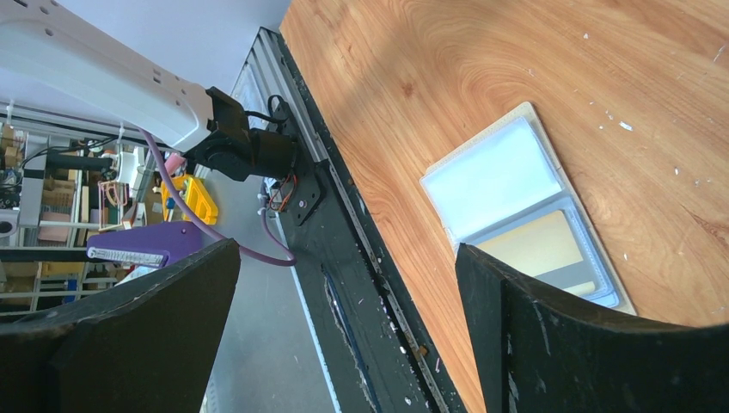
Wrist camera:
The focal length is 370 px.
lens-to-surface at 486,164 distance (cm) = 27.5
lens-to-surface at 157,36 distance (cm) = 62.3
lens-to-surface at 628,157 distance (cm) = 22.0
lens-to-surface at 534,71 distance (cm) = 27.1
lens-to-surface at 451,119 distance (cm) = 32.5
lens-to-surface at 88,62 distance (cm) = 30.4
